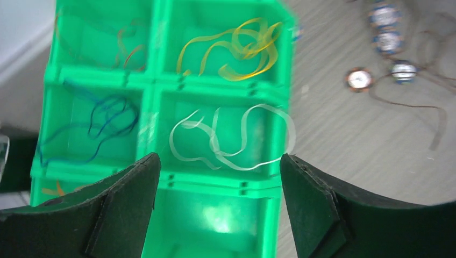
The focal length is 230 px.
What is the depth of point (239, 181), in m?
0.282
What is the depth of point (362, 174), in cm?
35.3
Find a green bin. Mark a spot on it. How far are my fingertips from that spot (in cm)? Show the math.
Where the fingertips would meet: pixel (222, 158), depth ≈ 14.9 cm
Green bin: pixel (215, 180), depth ≈ 28.3 cm
Forward = object depth - fingertip depth = 28.3 - 14.9 = 13.4 cm
Right of the fingertips ≈ -1.2 cm
Down from the fingertips ≈ 4.4 cm
Straight-line distance = sqrt(forward^2 + right^2 + down^2) = sqrt(13.4^2 + (-1.2)^2 + 4.4^2) = 14.2 cm
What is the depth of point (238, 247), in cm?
35.1
